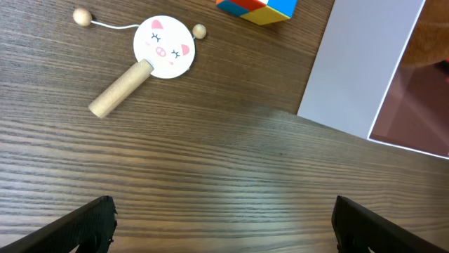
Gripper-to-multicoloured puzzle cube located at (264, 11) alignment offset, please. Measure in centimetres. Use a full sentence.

In the wrist camera view, aligning the jaws with the multicoloured puzzle cube located at (264, 11) takes a move of 3.2cm right and 7.5cm up.

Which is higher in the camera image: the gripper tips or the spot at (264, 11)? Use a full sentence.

The spot at (264, 11) is higher in the camera image.

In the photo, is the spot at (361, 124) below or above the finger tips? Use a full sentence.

The spot at (361, 124) appears above the finger tips in the photo.

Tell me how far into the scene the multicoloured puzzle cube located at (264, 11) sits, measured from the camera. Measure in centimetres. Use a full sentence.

The multicoloured puzzle cube located at (264, 11) is at a depth of 18.3cm.

